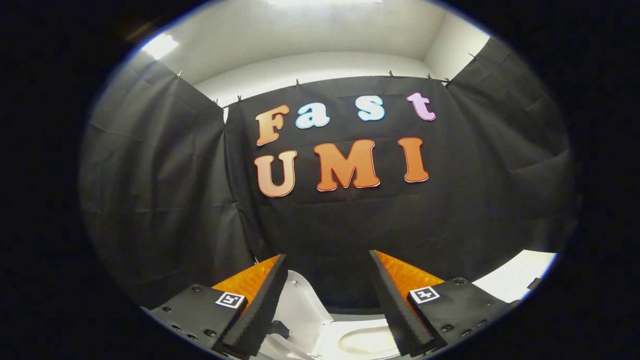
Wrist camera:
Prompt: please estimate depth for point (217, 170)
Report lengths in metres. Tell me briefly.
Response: It's about 1.088m away.

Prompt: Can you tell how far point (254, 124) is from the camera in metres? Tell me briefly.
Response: Maybe 1.242m.

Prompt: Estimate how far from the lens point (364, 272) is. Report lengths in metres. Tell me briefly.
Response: It's roughly 0.926m from the lens.

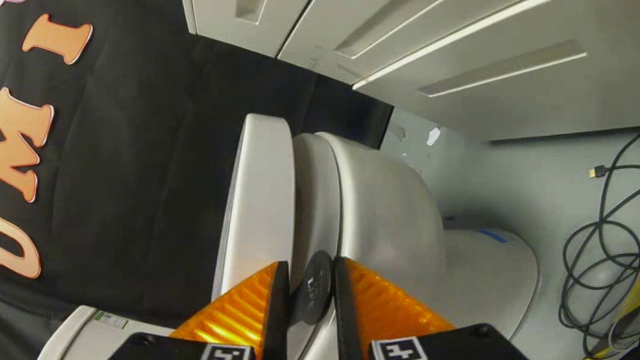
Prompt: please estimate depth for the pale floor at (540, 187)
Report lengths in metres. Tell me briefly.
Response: It's about 0.417m away.

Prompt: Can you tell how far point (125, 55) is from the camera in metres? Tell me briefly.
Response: Maybe 0.776m.

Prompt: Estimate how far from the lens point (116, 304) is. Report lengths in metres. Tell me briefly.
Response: It's roughly 0.927m from the lens.

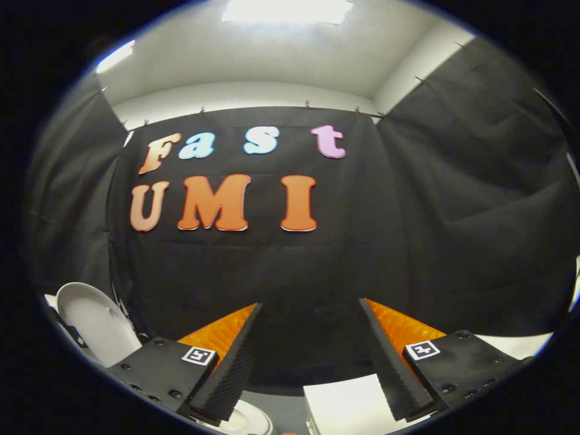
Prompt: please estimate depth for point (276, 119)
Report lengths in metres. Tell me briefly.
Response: It's about 1.203m away.

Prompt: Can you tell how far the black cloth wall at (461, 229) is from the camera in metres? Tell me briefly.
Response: Maybe 0.647m.

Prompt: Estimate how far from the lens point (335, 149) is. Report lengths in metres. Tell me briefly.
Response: It's roughly 1.134m from the lens.

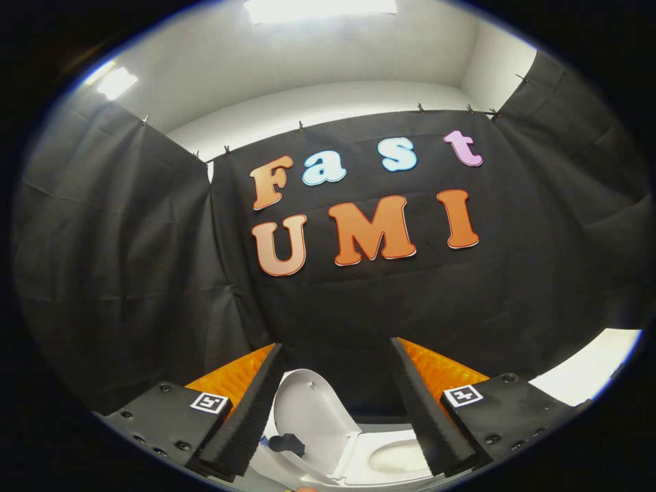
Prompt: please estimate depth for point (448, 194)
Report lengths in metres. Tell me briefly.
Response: It's about 1.003m away.

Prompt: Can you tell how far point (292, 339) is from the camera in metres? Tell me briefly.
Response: Maybe 1.068m.

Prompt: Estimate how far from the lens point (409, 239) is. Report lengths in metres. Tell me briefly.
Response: It's roughly 1.011m from the lens.

